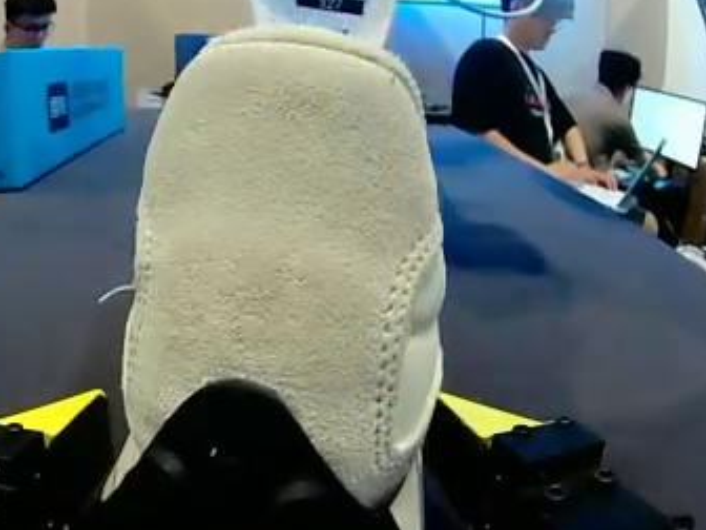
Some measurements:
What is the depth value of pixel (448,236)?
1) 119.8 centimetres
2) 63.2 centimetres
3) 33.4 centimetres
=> 3)
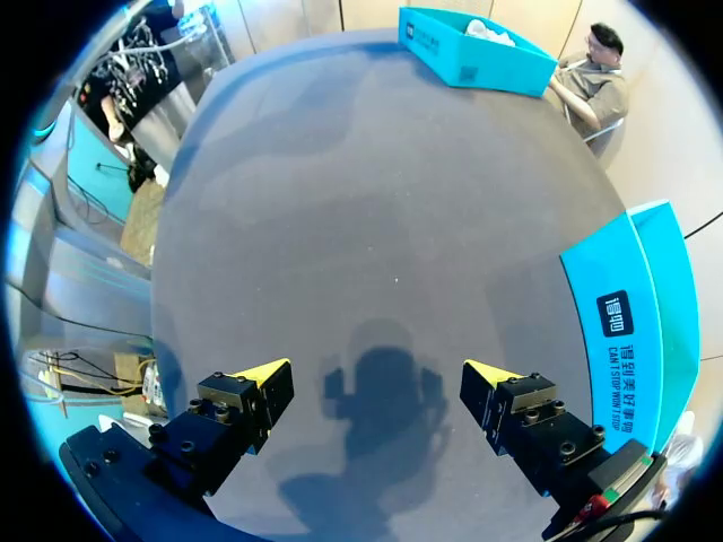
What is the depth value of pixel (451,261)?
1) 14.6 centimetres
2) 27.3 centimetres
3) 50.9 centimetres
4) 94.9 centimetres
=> 2)
